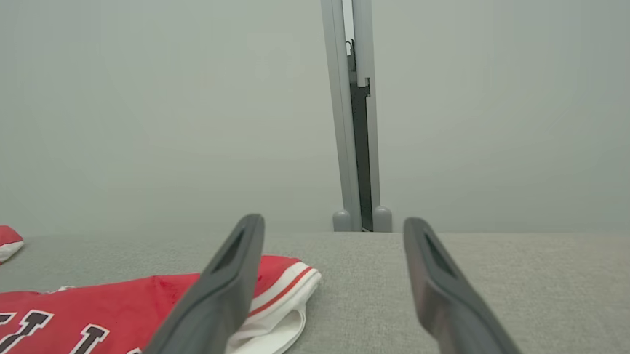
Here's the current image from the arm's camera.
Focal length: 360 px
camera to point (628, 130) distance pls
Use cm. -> 58.5 cm
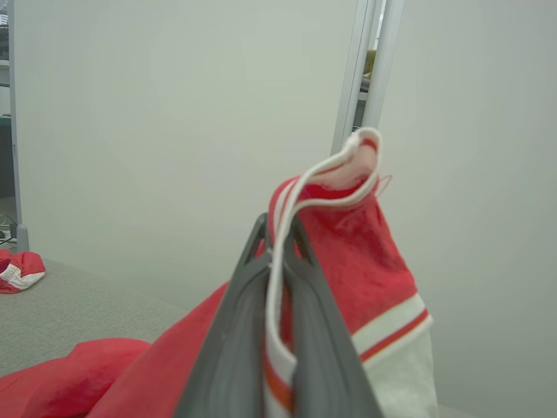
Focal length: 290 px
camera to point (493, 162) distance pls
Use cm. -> 53.4 cm
